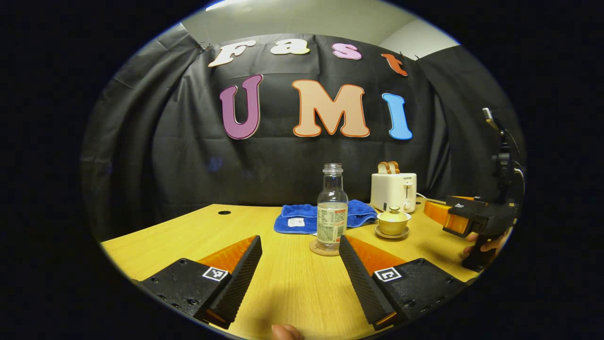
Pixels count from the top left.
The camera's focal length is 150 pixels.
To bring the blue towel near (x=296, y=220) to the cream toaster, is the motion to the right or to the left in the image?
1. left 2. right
2
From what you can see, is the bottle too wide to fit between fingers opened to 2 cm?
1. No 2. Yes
2
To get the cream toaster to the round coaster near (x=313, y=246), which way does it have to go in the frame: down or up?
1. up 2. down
2
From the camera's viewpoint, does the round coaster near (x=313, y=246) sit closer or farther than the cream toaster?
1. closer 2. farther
1
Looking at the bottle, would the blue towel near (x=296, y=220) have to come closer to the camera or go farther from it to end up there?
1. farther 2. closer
2
